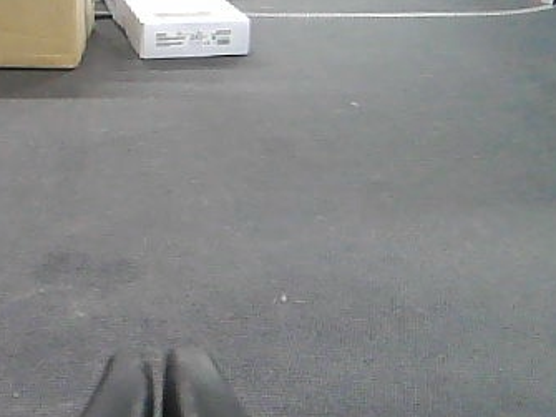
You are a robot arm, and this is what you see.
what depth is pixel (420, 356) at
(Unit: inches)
Roughly 17.9 in
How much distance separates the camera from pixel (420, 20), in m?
Roughly 1.311 m
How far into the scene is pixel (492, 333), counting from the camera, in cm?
Roughly 48.2 cm
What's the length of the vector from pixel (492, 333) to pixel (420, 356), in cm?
Roughly 5.2 cm
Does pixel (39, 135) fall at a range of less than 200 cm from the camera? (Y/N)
Y
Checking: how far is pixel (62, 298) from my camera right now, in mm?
Roughly 476 mm
